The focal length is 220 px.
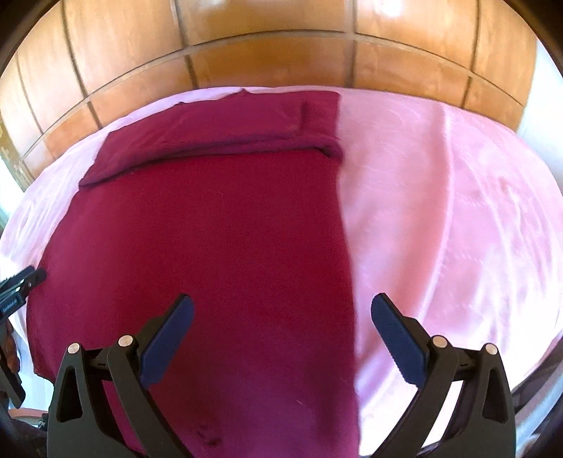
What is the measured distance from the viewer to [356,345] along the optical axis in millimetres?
118

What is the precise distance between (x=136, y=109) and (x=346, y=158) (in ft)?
2.038

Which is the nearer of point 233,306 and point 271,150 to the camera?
point 233,306

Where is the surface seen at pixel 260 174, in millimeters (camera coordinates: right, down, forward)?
(-20, -60, 204)

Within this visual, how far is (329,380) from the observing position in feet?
0.344

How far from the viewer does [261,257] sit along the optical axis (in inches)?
6.07

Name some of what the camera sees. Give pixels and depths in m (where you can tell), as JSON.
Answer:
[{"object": "garment", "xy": [210, 247], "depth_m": 0.161}, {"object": "folded band", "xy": [226, 131]}, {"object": "pink cover", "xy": [440, 211], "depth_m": 0.173}]

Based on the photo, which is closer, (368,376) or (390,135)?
(368,376)

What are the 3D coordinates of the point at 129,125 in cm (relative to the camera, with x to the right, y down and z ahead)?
(-29.0, -21.0, 29.7)

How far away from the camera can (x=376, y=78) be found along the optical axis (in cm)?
39.5

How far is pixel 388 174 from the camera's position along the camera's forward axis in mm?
206

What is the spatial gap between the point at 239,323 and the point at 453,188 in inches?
10.27

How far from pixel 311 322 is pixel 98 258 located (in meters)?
0.207

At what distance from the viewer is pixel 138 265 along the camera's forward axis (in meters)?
0.154

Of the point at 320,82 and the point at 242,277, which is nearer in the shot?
the point at 242,277

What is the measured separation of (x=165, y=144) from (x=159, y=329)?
24.3 centimetres

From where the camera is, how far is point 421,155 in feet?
0.754

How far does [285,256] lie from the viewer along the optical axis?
15.4 cm
